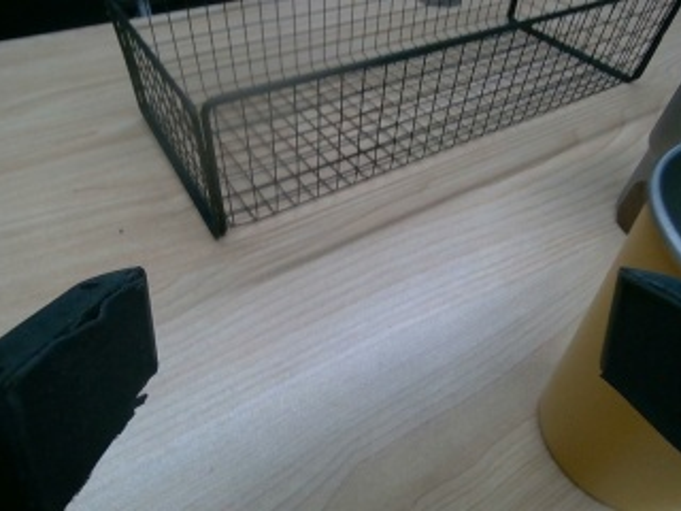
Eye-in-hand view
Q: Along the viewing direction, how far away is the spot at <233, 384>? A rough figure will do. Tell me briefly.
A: About 20 centimetres from the camera.
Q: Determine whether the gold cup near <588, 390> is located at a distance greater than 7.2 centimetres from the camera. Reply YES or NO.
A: YES
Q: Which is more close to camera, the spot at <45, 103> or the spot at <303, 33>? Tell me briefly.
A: That would be the spot at <45, 103>.
